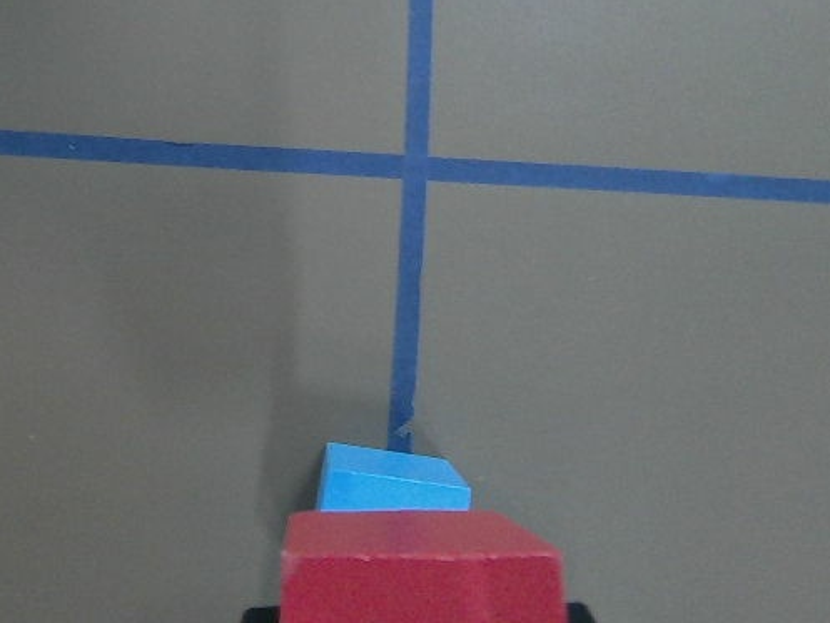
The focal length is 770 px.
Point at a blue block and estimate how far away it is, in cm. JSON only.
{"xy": [363, 480], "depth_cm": 25.7}
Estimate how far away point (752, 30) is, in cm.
31.5
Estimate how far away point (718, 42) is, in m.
0.313
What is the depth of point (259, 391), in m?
0.289
